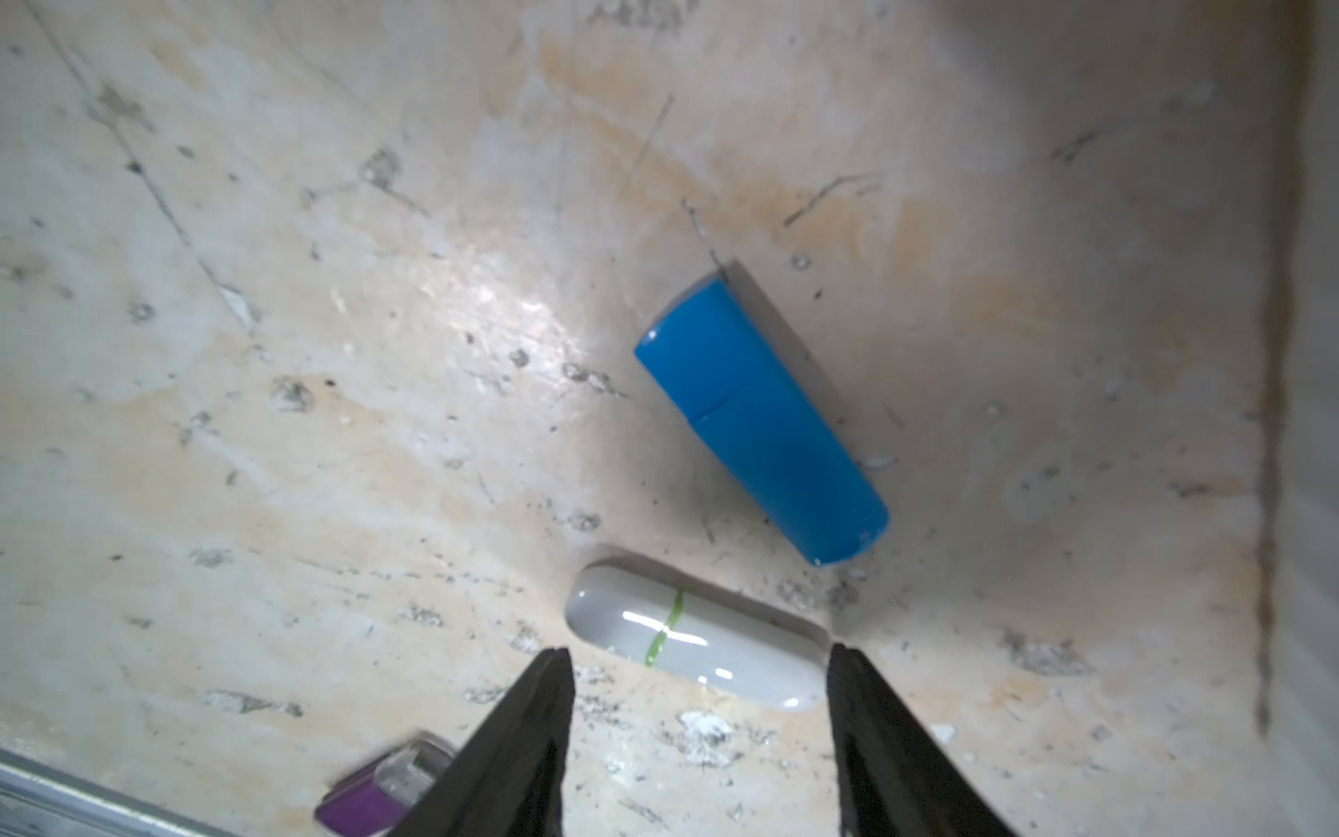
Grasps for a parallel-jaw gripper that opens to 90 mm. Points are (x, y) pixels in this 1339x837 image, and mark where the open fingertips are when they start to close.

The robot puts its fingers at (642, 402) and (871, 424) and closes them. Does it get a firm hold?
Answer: No

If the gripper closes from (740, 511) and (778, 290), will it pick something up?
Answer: No

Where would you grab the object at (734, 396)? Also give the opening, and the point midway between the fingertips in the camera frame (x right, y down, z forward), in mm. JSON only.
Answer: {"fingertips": [[676, 490], [874, 354]], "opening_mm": 39, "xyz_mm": [15, 2, 79]}

